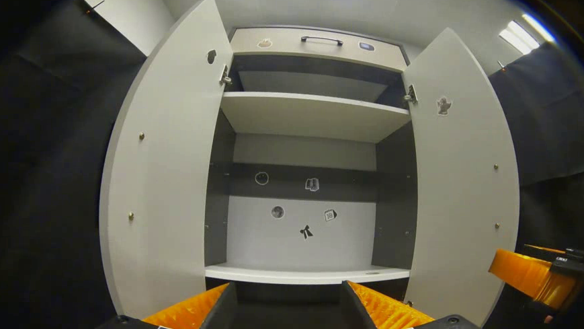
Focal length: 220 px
Operator: Assess if the surface at column 336, row 72 is at a larger distance from the camera than the surface at column 211, row 264. True or false?
Robot: True
Operator: Looking at this photo, what's the depth of the surface at column 470, row 122?
Robot: 0.261 metres
Operator: What's the camera depth reading for the surface at column 222, row 56?
Robot: 0.423 metres
Operator: Am I right that the surface at column 355, row 319 is closer to the camera than the surface at column 346, row 205, or not? True or false?
Robot: True
